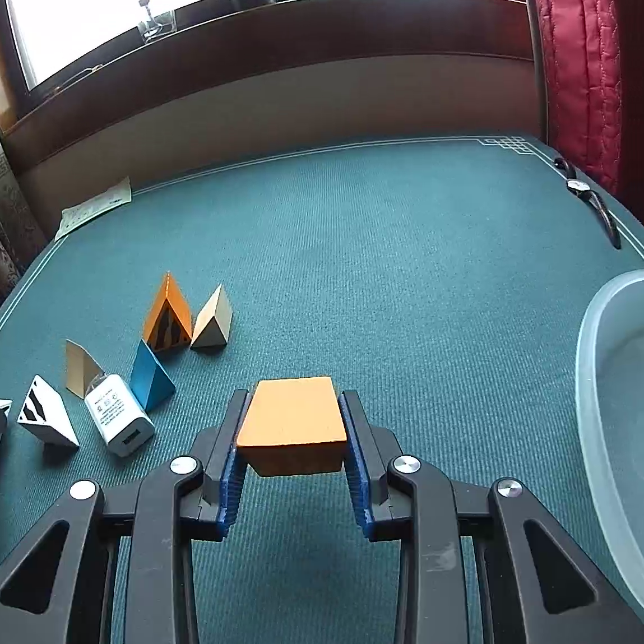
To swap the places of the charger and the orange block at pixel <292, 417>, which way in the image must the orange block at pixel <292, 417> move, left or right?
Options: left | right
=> left
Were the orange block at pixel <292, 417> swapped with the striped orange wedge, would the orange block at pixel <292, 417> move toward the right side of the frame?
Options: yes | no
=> no
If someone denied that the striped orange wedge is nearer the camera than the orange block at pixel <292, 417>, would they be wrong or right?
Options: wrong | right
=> right
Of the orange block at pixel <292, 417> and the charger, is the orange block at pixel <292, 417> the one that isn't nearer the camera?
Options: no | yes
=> no
